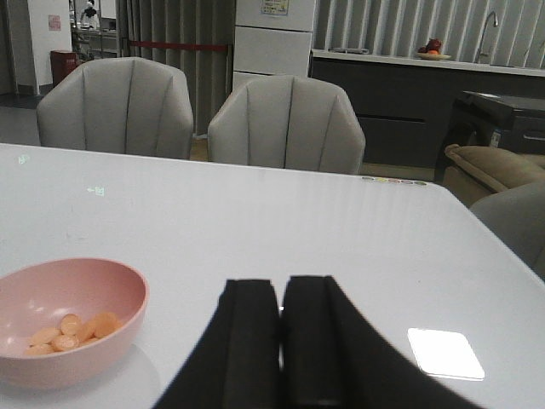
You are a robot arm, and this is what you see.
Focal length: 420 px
The depth at the ham located at [67, 331] is 36.7 centimetres.
The direct distance between pixel [446, 240] and the bowl located at [128, 328] works out to 49.9 centimetres.
The range from the camera to the bowl located at [128, 328] is 31.1 centimetres.
Pixel [149, 378] is at a depth of 34.3 centimetres.
The range from the camera to pixel [474, 367] is 38.9 centimetres.
Pixel [472, 395] lies at roughly 35.6 centimetres from the camera.
Out of pixel [242, 64] and pixel [519, 147], closest to the camera is pixel [519, 147].
